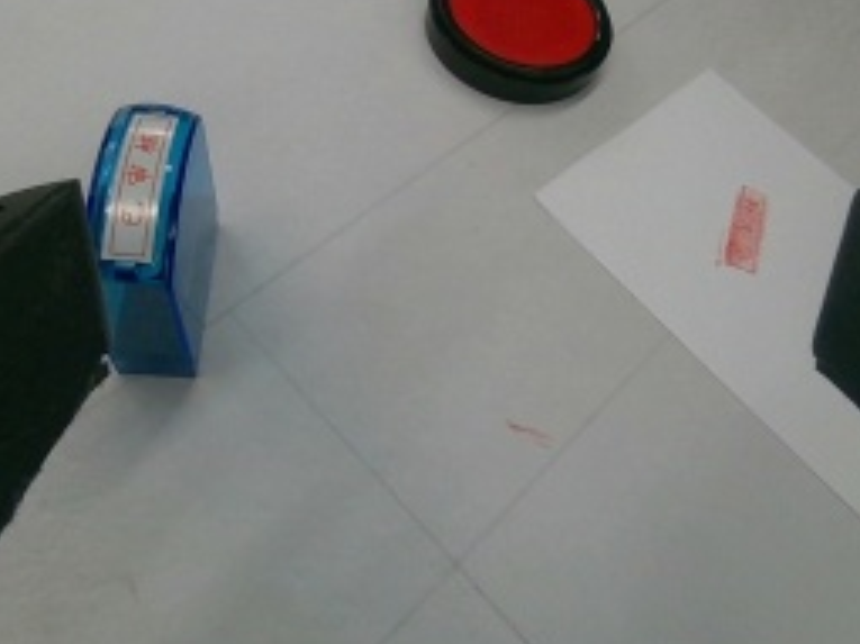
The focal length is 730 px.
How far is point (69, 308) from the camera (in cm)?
8.2
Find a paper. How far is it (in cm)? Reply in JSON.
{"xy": [703, 203], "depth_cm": 25.4}
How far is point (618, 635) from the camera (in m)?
0.184
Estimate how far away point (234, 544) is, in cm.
17.8
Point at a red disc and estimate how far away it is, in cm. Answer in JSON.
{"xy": [524, 11], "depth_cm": 26.7}
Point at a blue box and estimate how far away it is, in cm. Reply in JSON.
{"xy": [150, 187], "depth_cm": 15.4}
